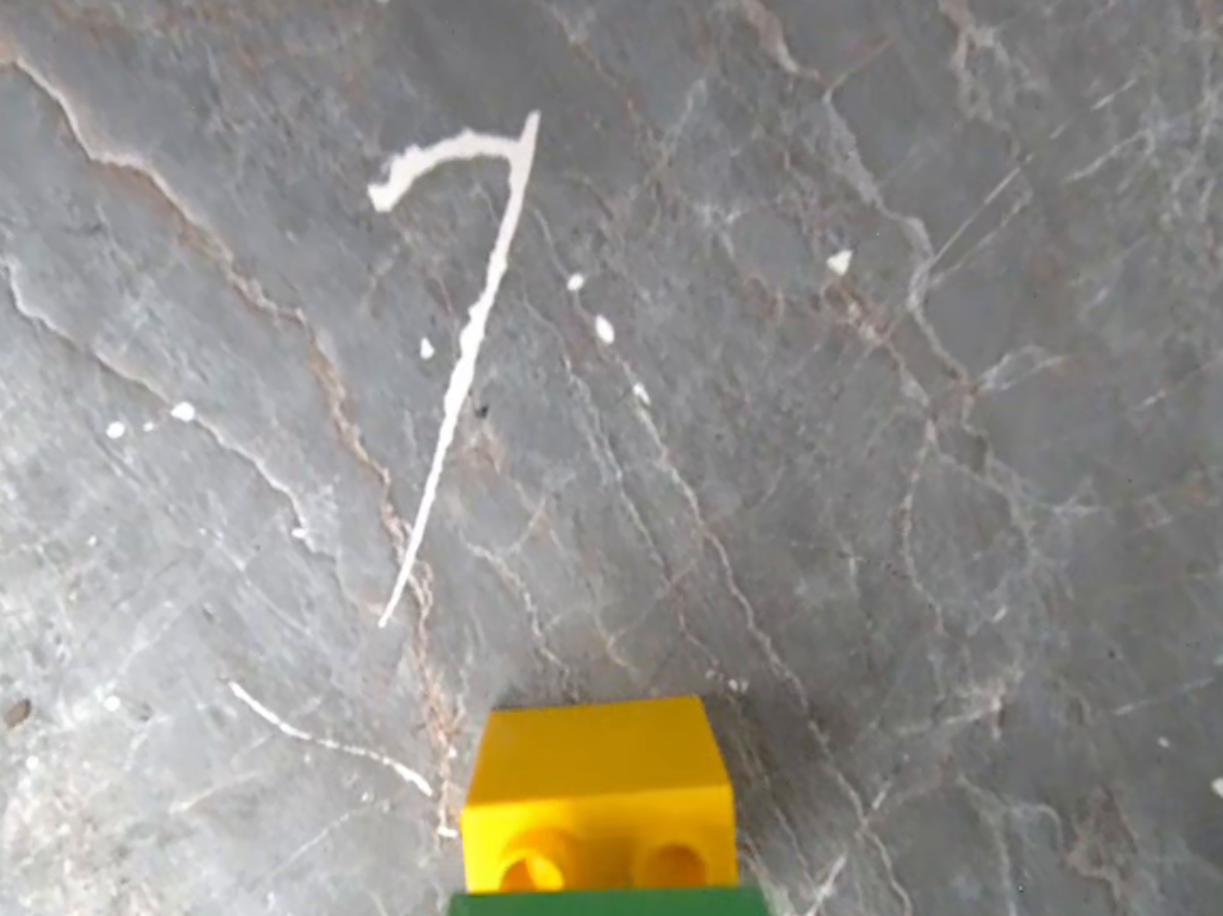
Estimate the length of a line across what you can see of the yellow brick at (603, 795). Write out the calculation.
Actual size ≈ 3.1 cm
Opposite edges: (467, 801), (732, 790)
Size in pixels = √((732 − 467)² + (801 − 790)²) = 265 px
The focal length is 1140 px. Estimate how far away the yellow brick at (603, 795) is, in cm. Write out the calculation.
Distance = focal length × actual size / size in pixels = 1140 × 3.1 / 265 = 13.3 cm
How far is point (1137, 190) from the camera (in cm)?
15.8
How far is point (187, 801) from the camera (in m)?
0.166
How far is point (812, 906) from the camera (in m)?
0.173
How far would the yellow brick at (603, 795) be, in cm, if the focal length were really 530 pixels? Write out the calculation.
Distance = focal length × actual size / size in pixels = 530 × 3.1 / 265 = 6.2 cm
